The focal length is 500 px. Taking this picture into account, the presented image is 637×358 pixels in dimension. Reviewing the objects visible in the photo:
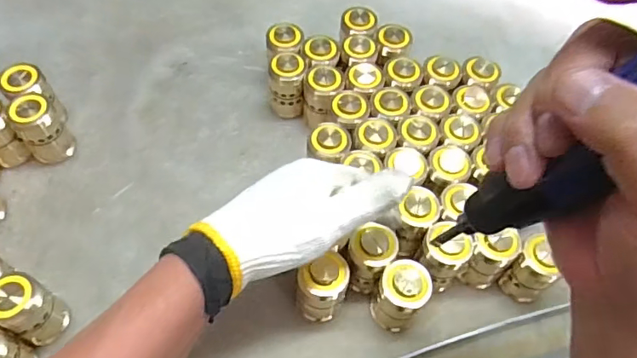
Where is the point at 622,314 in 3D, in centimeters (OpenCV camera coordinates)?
(12.1, 5.4, 19.6)

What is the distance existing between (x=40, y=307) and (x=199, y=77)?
0.948ft

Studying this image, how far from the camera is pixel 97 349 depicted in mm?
265

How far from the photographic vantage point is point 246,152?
1.676ft

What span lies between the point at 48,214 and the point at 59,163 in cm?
5.9

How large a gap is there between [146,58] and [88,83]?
0.222ft

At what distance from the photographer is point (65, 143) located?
1.584ft

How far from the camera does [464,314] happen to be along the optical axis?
0.417 meters

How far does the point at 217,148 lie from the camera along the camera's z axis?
508 mm

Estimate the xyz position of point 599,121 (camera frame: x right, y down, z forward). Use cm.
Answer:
(9.0, -1.8, 16.0)

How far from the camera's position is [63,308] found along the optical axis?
40.4cm

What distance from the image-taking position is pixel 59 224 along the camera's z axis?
44.8cm

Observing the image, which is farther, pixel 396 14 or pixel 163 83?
pixel 396 14

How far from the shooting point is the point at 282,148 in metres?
0.517

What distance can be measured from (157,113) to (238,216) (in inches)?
9.34

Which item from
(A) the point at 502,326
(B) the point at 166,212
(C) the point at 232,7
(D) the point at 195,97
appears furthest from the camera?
(C) the point at 232,7

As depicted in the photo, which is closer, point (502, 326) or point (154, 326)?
point (154, 326)

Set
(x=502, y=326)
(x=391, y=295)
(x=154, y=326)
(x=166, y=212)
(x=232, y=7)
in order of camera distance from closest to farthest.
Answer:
(x=154, y=326)
(x=391, y=295)
(x=502, y=326)
(x=166, y=212)
(x=232, y=7)

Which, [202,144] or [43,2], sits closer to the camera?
[202,144]

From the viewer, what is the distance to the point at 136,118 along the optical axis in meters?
0.517

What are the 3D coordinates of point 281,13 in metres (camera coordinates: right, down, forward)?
(-0.045, -0.201, 0.606)

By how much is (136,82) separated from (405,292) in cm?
36.8

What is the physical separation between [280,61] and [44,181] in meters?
0.253
